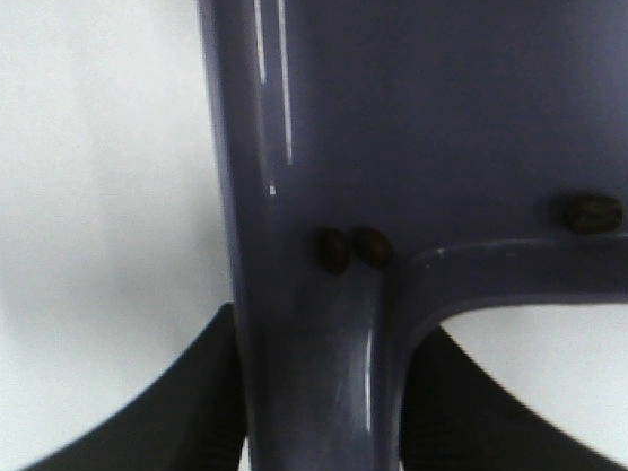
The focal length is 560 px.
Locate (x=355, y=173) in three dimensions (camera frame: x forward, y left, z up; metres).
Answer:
(0.118, -0.009, 0.013)

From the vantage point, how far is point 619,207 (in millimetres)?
115

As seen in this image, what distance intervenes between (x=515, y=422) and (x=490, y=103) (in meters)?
0.063

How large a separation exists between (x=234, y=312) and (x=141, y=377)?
44 millimetres

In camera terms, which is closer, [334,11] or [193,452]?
[193,452]

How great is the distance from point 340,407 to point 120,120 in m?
0.078

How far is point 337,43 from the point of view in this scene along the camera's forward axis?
0.363 ft

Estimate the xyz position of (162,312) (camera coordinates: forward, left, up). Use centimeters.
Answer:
(13.5, 3.6, -1.8)

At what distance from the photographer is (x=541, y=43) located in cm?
10.7

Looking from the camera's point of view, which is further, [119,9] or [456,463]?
[119,9]

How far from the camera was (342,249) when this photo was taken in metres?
0.121

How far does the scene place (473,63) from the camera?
109 millimetres

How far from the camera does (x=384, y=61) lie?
0.111 meters

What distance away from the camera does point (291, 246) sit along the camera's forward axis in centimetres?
12.5

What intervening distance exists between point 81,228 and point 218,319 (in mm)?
43

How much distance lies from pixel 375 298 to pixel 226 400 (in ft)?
0.143

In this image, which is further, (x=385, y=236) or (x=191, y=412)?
(x=385, y=236)

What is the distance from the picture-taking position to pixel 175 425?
0.249 ft

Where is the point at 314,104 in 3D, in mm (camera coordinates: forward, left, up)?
(115, 0, 27)

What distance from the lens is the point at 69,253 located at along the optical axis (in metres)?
0.130
